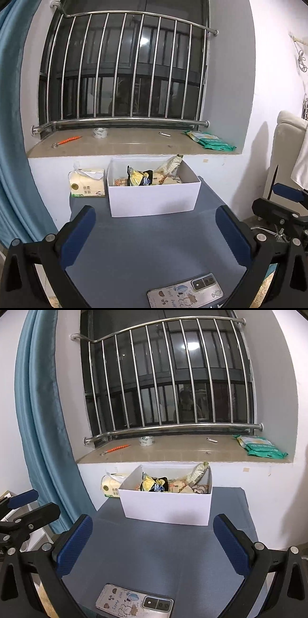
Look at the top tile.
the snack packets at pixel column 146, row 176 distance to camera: 48.1 centimeters
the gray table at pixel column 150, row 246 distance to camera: 32.7 centimeters
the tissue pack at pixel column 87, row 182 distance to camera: 46.7 centimeters
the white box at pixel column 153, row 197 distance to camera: 41.4 centimeters
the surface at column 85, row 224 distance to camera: 8.8 centimeters
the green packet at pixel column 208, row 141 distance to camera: 81.8 centimeters
